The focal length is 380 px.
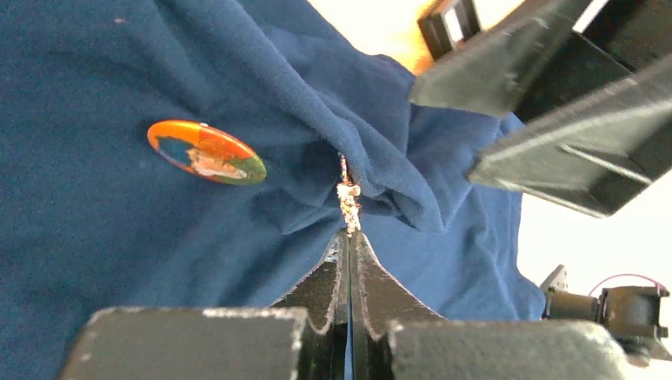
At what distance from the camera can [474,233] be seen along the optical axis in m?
0.368

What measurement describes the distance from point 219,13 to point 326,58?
0.082m

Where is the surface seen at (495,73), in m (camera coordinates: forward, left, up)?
(0.177, -0.077, 0.056)

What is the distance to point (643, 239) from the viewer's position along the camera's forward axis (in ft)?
2.233

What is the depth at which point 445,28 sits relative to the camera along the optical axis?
0.309 metres

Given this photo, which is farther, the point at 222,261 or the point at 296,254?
the point at 296,254

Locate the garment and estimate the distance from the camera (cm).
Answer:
(83,225), 15.4 cm

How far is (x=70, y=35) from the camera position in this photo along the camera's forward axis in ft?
0.482

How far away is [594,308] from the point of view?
1.529 feet

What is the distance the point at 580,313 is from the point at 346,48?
46.3cm

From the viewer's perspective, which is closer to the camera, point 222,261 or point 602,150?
point 602,150

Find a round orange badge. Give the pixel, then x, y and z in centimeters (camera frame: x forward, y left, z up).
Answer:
(205, 153), at (17.1, 5.8, 1.6)

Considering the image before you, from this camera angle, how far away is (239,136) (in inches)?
7.15

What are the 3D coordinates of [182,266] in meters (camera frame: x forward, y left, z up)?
(0.181, 0.072, -0.036)

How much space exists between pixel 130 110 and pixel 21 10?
4.7 centimetres

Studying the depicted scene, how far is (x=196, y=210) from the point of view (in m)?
0.184

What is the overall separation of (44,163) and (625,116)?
8.38 inches

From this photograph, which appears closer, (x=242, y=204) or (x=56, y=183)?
(x=56, y=183)

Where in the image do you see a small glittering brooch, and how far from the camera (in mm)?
(349, 202), 136 mm

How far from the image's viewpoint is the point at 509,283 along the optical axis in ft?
1.332
